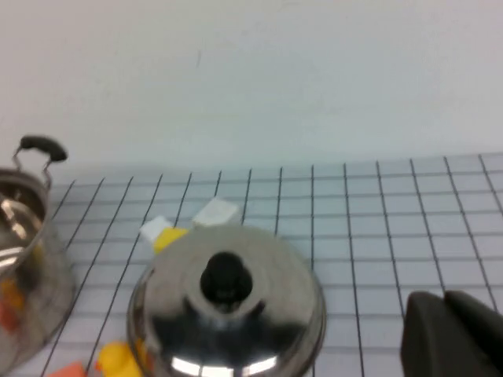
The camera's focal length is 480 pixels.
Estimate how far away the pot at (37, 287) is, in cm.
56.3
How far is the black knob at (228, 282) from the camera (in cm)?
51.8
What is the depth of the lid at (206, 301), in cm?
53.7
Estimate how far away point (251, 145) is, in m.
0.755
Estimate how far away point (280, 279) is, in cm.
52.4
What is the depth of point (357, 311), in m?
0.548
